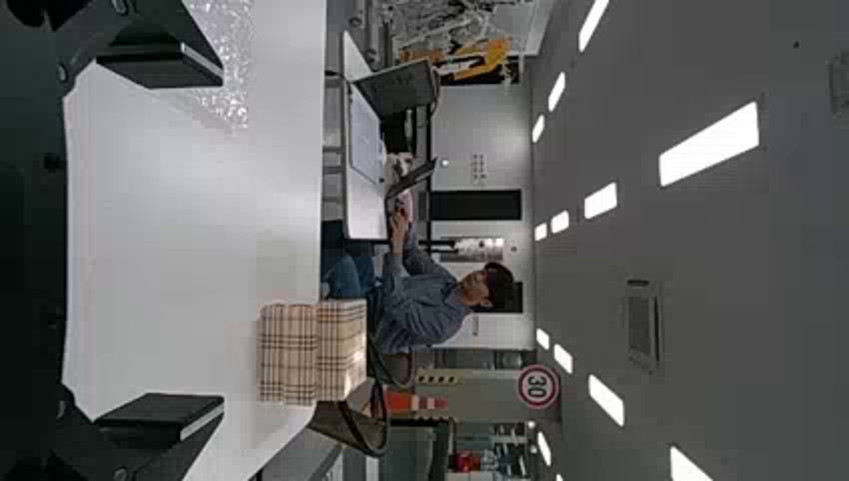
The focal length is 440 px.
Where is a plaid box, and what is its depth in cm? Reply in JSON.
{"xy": [341, 313], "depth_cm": 46.4}
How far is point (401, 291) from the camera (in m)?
1.878
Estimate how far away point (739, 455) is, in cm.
263.3
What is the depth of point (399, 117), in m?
1.672
